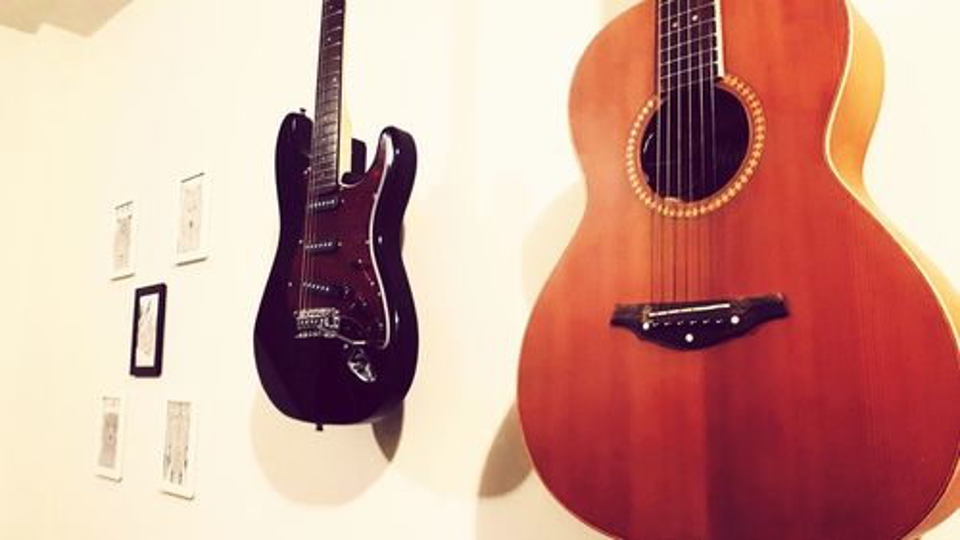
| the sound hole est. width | 0.1 metres |
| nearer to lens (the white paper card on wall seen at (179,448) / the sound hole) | the sound hole |
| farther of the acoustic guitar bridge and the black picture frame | the black picture frame |
